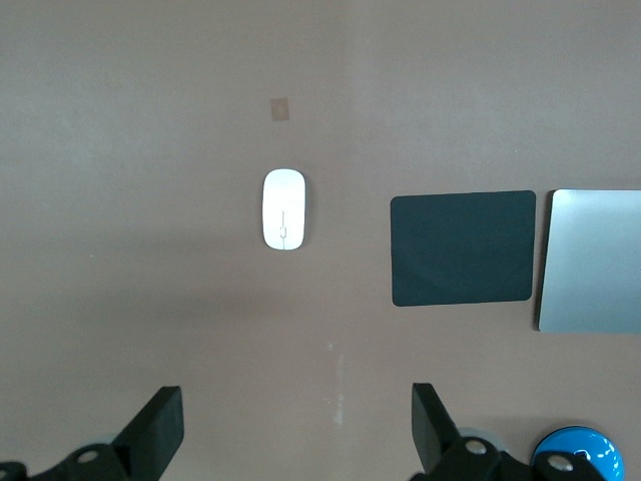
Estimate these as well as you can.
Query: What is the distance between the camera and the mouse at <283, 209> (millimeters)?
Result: 540
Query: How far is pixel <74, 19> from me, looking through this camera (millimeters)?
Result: 508
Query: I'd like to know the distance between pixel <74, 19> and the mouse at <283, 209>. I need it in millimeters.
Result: 371
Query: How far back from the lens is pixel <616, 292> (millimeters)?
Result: 571
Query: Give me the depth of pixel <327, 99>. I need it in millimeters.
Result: 526
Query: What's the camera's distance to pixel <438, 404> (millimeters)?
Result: 130
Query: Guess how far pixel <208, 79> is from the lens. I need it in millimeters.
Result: 522
